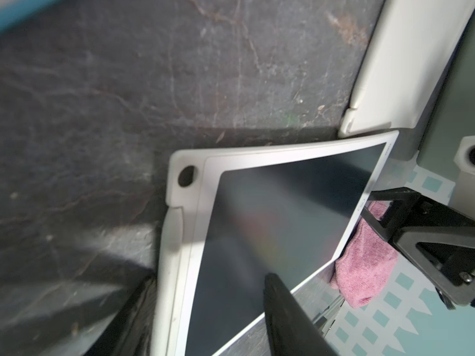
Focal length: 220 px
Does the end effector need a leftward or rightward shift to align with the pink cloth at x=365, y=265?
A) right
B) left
A) right

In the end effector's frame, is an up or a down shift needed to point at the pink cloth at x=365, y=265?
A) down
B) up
A) down

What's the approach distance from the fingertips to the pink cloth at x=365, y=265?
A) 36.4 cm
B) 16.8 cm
B) 16.8 cm

